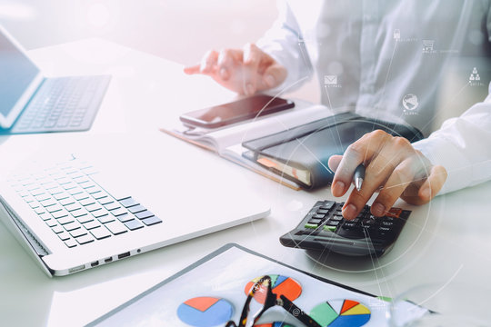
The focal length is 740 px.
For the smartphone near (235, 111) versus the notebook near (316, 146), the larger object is the notebook.
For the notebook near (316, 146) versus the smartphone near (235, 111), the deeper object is the smartphone.
